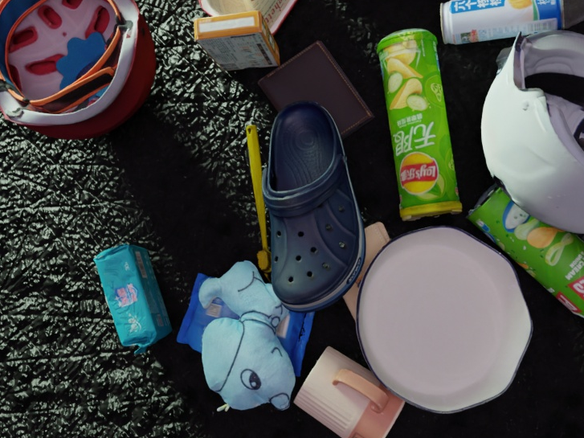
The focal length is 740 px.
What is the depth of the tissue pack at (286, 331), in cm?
89.2
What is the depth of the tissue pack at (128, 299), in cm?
89.7
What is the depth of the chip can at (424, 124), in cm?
86.7
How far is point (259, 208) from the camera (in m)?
0.889
